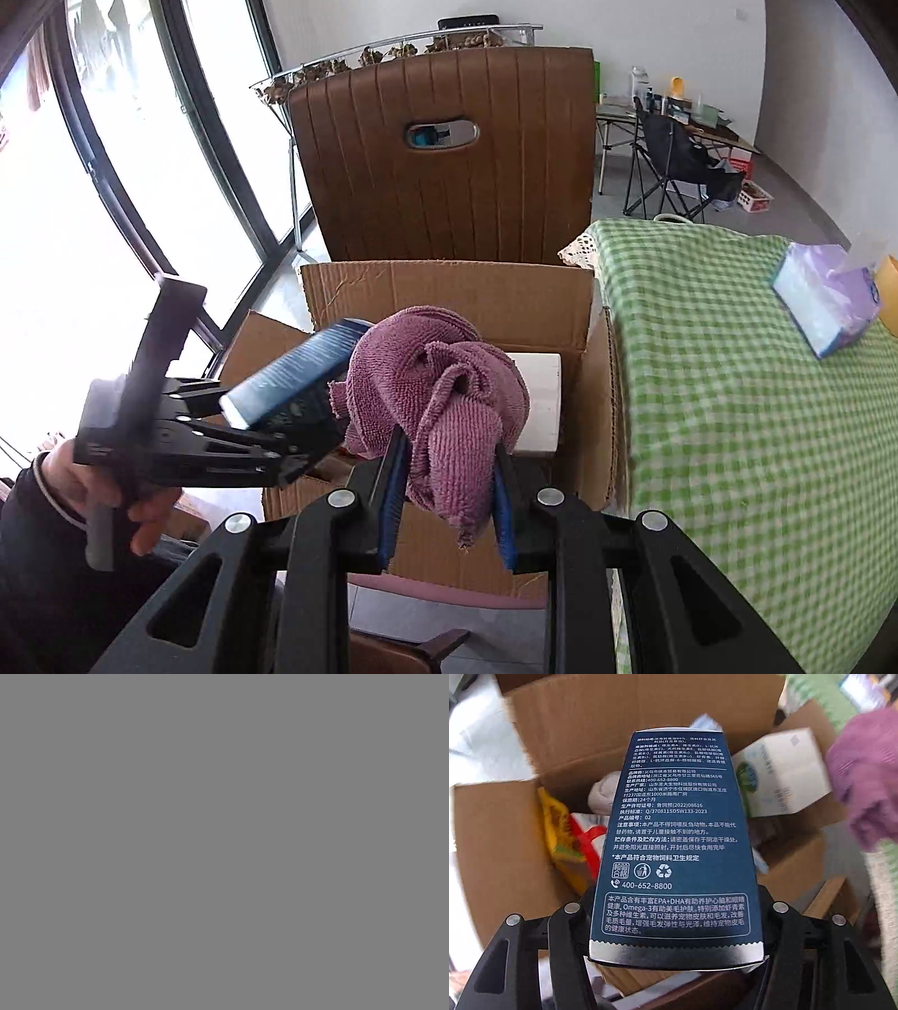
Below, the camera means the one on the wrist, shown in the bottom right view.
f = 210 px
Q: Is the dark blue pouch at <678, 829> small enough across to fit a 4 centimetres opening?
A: No.
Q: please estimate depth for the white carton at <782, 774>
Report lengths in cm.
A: 17.7 centimetres.
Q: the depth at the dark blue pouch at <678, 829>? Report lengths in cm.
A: 9.2 centimetres.
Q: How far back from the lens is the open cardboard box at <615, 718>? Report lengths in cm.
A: 16.9 centimetres.
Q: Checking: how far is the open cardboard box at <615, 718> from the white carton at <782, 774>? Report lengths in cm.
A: 15.7 centimetres.
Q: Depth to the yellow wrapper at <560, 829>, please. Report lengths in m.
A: 0.167 metres.
